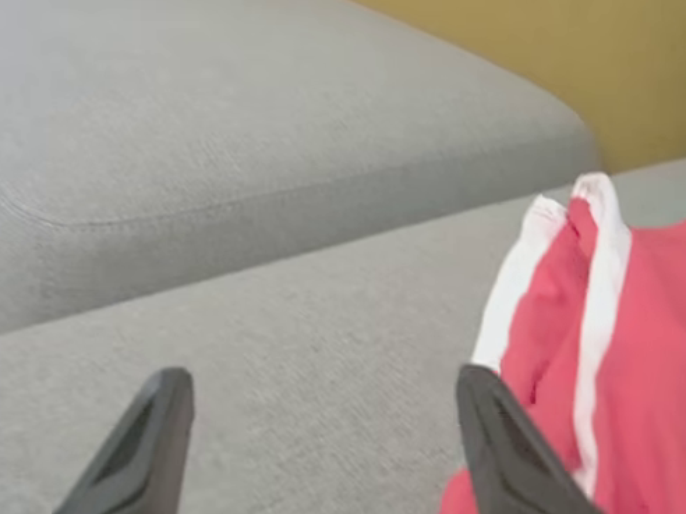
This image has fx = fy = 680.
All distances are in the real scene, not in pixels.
As the crow flies, the point at (x=474, y=308) to the point at (x=669, y=7) is 0.49 meters.
In the real scene, the point at (x=423, y=92) and the point at (x=190, y=224) are separated by 0.26 meters, point to point.
The camera is separated from the point at (x=190, y=224) by 0.46 meters.
